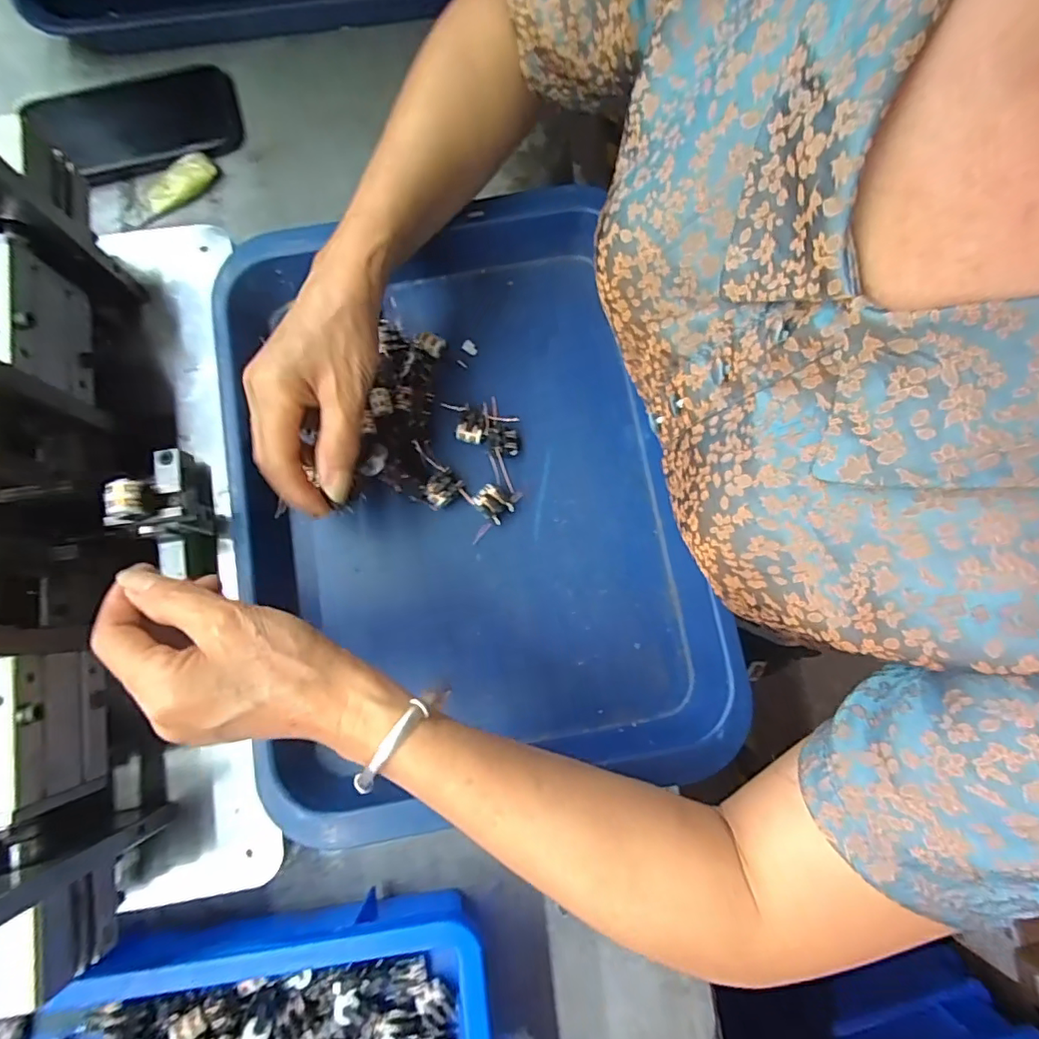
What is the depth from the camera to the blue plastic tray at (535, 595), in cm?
36.5
